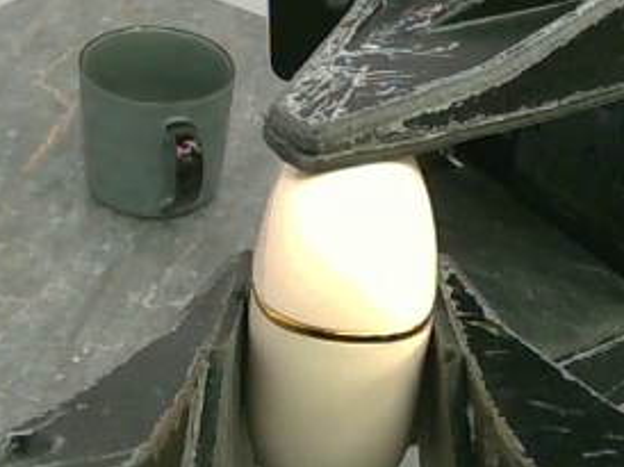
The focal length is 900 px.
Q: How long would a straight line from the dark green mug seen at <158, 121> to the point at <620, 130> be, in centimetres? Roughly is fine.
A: 35 cm.
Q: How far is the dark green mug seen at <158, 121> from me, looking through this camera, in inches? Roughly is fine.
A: 19 in.
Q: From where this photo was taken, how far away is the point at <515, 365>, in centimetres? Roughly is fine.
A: 10 cm.
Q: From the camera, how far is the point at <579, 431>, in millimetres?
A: 77 mm.
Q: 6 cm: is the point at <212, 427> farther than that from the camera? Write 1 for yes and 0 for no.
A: 1
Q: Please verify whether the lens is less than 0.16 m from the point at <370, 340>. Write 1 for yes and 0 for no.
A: 1
